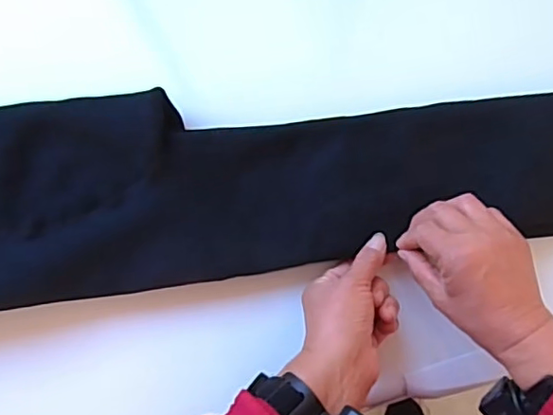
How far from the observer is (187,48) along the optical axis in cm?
136.8

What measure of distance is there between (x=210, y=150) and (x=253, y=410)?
232 mm

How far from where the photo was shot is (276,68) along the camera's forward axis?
4.686 feet

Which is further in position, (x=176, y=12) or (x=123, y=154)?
(x=176, y=12)

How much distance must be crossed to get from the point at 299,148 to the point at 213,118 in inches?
36.44

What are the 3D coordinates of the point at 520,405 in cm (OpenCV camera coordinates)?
(18.4, 14.9, 43.7)

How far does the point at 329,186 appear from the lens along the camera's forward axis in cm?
52.6

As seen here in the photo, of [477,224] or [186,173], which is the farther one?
[186,173]

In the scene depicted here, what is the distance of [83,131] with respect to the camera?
536mm

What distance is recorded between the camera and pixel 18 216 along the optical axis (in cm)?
54.1

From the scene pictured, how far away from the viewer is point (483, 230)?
1.470ft

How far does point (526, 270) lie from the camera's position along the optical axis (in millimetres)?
450

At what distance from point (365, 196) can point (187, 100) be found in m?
0.959

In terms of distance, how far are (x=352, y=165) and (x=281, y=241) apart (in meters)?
0.093

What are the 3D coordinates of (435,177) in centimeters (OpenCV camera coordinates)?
(14.2, -2.7, 51.4)

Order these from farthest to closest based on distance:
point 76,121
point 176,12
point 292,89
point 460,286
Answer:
point 292,89 > point 176,12 > point 76,121 > point 460,286

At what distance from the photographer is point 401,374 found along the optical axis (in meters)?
0.522

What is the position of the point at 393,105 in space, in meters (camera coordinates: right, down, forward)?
(0.258, -0.225, 1.265)

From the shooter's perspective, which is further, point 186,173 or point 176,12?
point 176,12

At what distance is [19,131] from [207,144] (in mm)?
169

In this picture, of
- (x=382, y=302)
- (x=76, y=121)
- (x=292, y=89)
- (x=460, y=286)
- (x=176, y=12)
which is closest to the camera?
(x=460, y=286)

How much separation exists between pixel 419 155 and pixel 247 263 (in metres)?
0.180

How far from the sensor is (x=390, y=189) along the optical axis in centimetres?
52.0
